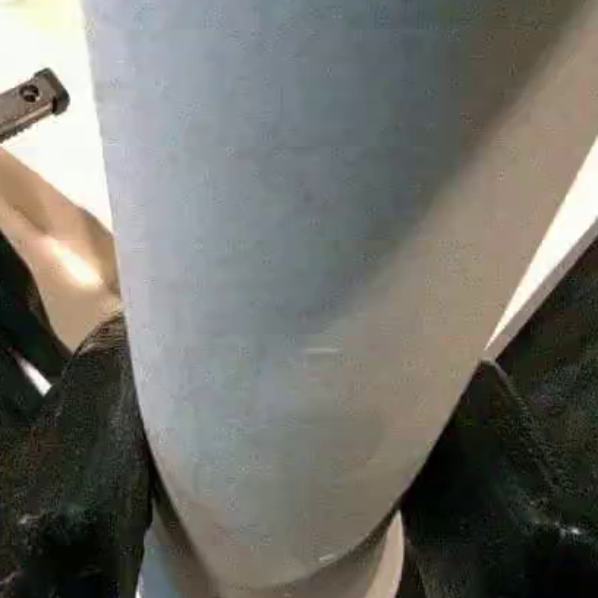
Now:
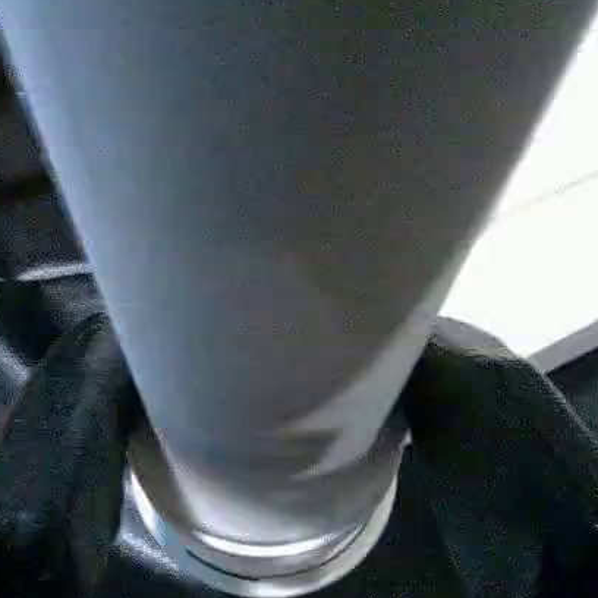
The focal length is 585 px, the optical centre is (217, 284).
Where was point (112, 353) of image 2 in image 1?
on the gripper
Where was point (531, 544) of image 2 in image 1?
on the gripper
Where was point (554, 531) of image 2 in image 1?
on the gripper
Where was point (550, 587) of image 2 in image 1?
on the gripper
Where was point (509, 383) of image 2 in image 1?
on the gripper
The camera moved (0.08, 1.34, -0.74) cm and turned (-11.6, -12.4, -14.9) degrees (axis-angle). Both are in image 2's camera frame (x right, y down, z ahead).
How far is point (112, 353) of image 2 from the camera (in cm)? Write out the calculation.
Match in image 1: it moves with the camera, so can't triangulate
Estimated depth: about 8.6 cm
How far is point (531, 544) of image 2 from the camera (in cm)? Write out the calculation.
Match in image 1: it moves with the camera, so can't triangulate
Estimated depth: about 6.5 cm
